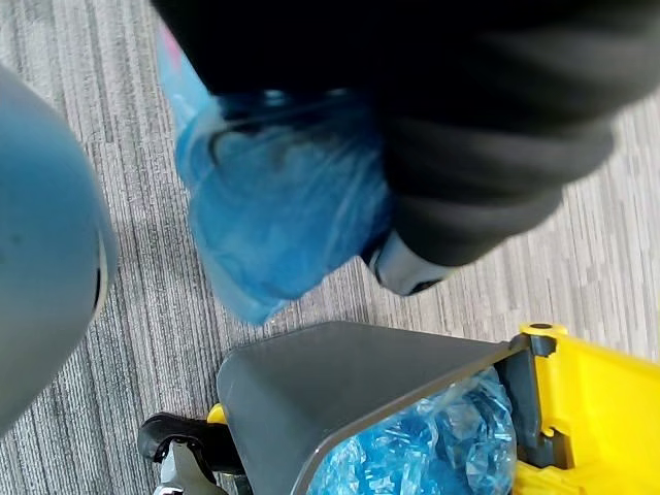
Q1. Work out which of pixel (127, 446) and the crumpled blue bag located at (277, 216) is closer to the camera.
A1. The crumpled blue bag located at (277, 216).

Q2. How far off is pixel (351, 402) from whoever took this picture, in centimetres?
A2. About 24.0 cm.

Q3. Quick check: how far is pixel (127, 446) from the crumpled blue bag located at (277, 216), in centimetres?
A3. About 60.0 cm.

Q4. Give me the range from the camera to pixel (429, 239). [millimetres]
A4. About 74 mm.

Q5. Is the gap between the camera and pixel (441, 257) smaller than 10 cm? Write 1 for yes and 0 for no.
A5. 1

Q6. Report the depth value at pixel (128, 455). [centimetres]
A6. About 48.8 cm.

